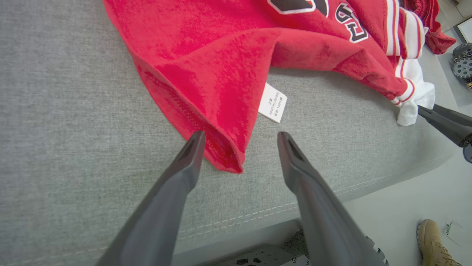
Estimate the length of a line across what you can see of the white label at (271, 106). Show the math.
True span ~ 2.7 cm
Endpoints: (268, 118), (277, 89)
Span in pixels = sqrt((277 - 268)**2 + (118 - 89)**2) = 30 px
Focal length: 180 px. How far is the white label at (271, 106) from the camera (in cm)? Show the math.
Distance = focal length * true span / span in pixels = 180 * 2.7 / 30 = 16.2 cm
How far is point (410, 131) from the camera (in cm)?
25.1
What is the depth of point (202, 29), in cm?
13.3
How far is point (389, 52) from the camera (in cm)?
21.6
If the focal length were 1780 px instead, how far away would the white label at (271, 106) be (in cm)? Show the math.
Distance = focal length * true span / span in pixels = 1780 * 2.7 / 30 = 160.2 cm
